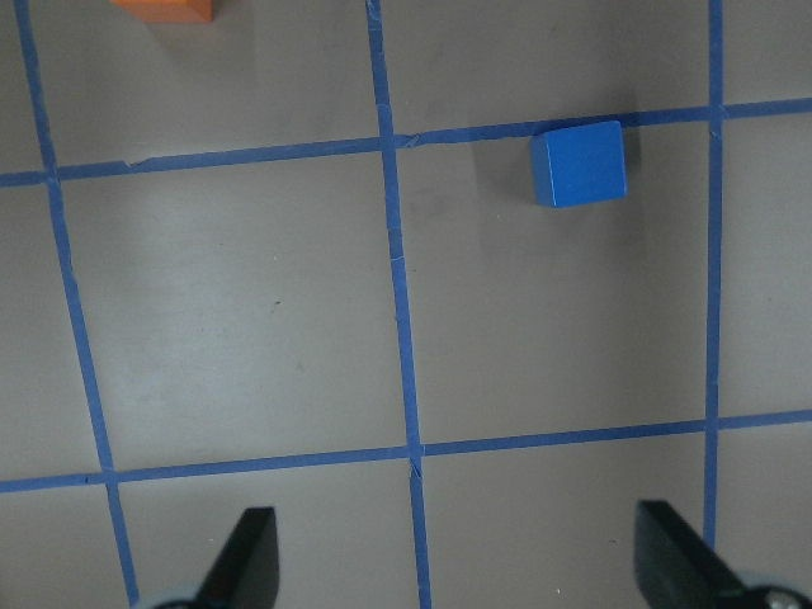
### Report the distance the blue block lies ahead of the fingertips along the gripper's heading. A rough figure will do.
9in

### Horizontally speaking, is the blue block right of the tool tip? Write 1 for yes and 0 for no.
1

